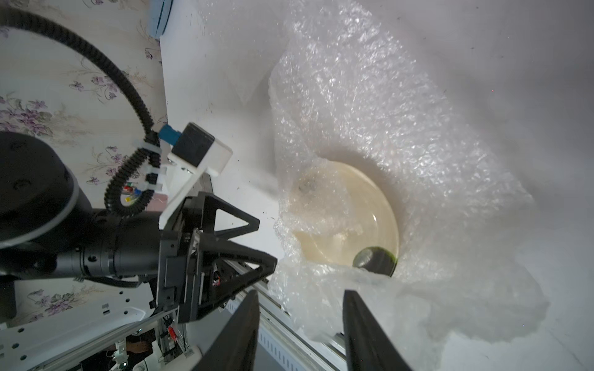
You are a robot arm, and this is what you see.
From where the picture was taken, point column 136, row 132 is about 0.636 m away.
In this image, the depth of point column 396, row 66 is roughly 0.193 m.
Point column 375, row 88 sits 0.208 m from the camera.
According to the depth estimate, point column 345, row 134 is 0.236 m from the camera.
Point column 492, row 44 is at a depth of 0.150 m.
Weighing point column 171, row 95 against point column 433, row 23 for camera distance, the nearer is point column 433, row 23.
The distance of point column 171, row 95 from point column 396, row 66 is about 0.608 m.
